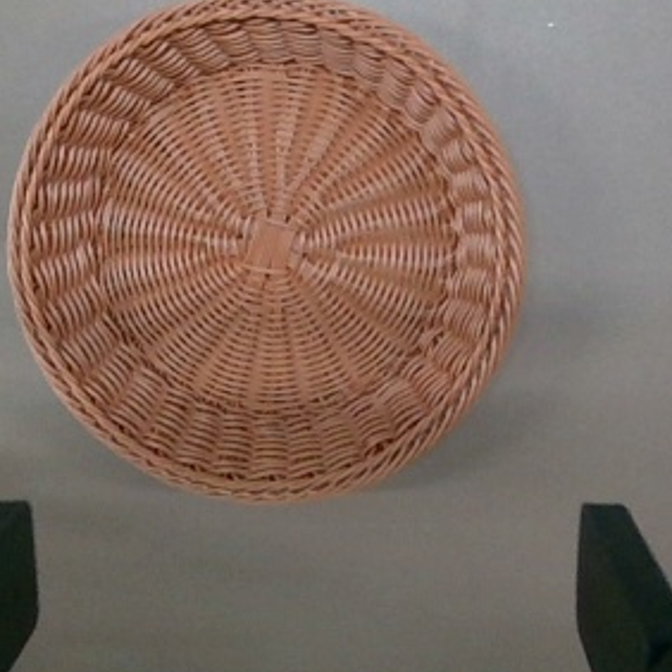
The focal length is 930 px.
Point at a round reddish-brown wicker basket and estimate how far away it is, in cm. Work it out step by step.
Pixel: (268, 239)
Opposite edges: (10, 244), (523, 244)
Span in the image = 523 - 10 = 513 px
Real span ≈ 29.0 cm
Distance from the camera = focal length · real span / span in the image = 930 · 29.0 / 513 = 52.6 cm
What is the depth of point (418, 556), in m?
0.60
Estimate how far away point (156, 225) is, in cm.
56.4
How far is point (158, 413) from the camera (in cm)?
55.9
